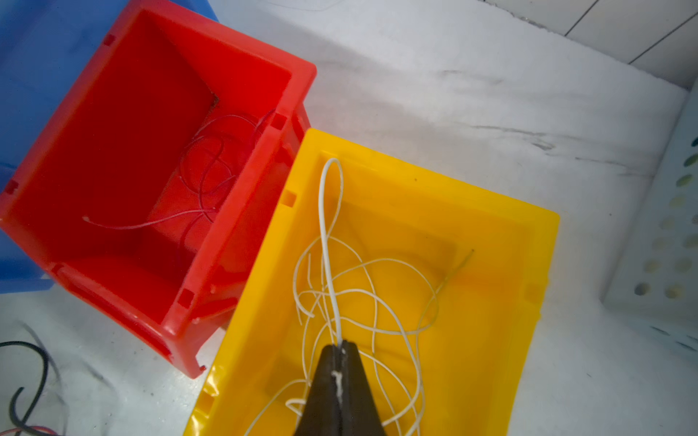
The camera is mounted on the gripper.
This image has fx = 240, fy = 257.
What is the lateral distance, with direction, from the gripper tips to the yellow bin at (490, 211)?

It's 0.066 m right.

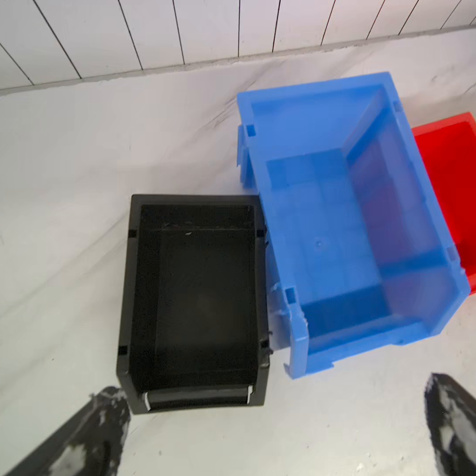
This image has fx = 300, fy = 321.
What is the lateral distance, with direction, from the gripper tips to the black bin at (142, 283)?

It's 0.103 m left.

